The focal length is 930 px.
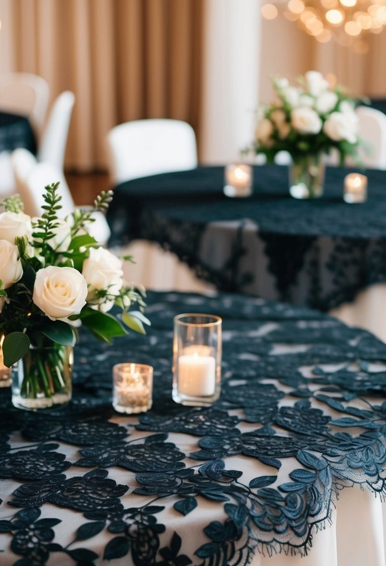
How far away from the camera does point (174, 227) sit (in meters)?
3.18

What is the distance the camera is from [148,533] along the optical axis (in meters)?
1.26

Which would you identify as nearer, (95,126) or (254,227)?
(254,227)

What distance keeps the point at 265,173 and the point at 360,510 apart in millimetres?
2749

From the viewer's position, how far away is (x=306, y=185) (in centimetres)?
350

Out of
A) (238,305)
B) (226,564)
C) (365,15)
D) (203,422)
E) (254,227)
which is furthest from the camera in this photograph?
(365,15)

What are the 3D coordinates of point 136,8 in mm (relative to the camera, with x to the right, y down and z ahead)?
(-532, -2584, 8744)

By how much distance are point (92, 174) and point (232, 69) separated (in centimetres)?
165

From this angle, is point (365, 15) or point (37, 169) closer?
point (37, 169)

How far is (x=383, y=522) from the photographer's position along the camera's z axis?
5.25 ft

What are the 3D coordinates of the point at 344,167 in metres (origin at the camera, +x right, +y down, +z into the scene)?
(0.69, -0.53, 4.23)

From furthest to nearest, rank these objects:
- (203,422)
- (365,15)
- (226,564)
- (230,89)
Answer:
(230,89)
(365,15)
(203,422)
(226,564)

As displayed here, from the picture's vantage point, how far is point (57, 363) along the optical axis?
5.38ft

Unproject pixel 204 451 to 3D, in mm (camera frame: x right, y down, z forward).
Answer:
(19, 271, 1483)

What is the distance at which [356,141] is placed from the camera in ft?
10.9

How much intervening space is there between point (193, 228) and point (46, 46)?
5828 millimetres

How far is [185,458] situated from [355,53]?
344 inches

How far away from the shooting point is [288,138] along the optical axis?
3.37 meters

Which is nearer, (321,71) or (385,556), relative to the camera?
(385,556)

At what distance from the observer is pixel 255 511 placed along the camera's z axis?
1327mm

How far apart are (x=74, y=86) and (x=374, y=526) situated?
25.0 ft

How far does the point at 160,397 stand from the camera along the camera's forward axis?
5.68 ft

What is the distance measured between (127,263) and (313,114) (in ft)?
2.88
